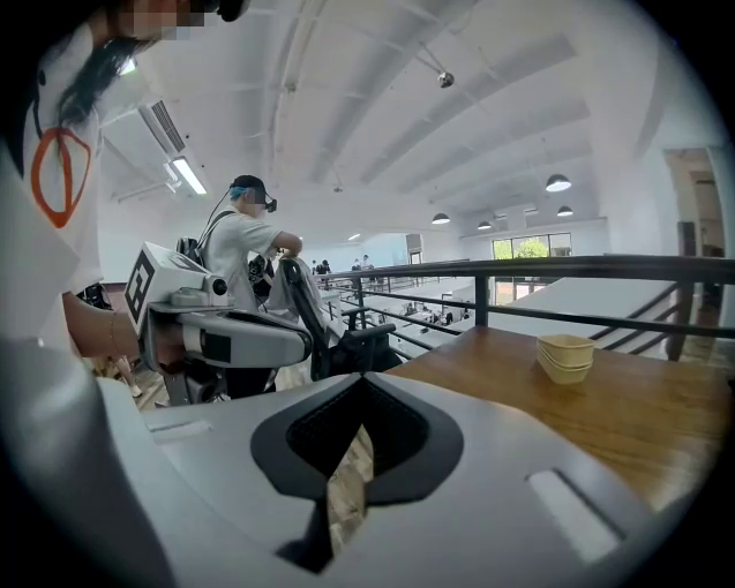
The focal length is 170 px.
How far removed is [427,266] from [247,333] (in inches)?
43.38

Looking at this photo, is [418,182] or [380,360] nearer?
[380,360]

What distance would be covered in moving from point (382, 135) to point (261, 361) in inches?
156.47

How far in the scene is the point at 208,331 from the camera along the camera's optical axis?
9.7 cm

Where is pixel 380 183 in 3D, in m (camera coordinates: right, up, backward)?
(0.357, 3.050, -4.304)

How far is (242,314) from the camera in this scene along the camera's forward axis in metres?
0.152

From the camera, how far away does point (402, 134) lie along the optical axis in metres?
2.581

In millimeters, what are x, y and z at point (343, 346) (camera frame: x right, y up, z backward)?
(-143, -311, -1000)

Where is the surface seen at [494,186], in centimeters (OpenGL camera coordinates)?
(355.6, 297.9, -372.0)

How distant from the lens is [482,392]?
0.336 metres

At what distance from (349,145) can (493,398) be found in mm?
4071

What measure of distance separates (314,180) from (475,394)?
4713 millimetres

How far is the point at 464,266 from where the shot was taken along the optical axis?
84.6cm

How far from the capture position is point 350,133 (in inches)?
91.21

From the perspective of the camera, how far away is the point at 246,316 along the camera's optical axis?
5.98 inches

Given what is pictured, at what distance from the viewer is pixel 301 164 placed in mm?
2984

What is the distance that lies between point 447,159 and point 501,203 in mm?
2432

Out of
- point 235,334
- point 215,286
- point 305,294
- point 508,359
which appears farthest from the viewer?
point 305,294

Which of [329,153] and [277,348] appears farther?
[329,153]

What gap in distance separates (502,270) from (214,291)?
94.1cm

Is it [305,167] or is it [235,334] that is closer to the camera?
[235,334]

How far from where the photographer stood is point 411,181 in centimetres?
418.4

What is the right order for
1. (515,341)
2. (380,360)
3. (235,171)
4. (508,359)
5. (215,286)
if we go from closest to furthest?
(215,286)
(508,359)
(515,341)
(380,360)
(235,171)
